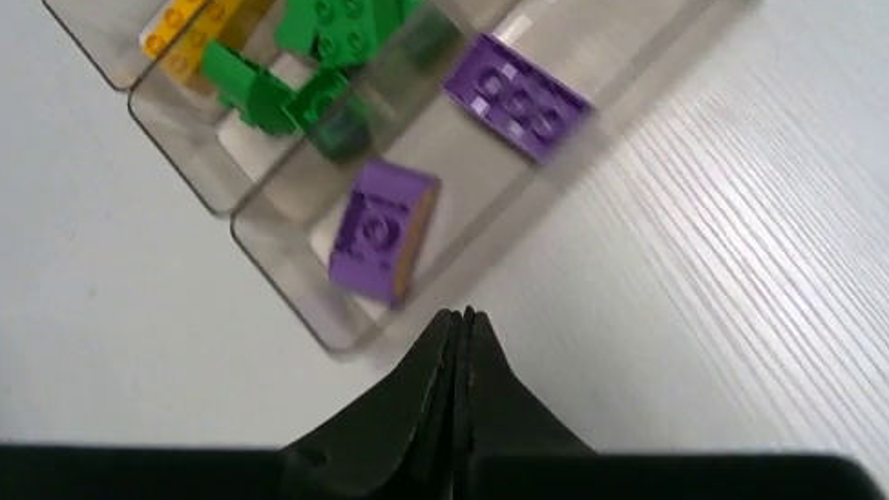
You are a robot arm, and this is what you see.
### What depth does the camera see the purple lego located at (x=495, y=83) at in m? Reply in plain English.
0.311 m.

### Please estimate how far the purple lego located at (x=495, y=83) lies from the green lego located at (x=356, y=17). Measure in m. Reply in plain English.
Around 0.065 m, point to point.

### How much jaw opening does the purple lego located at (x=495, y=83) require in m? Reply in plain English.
Probably around 0.032 m.

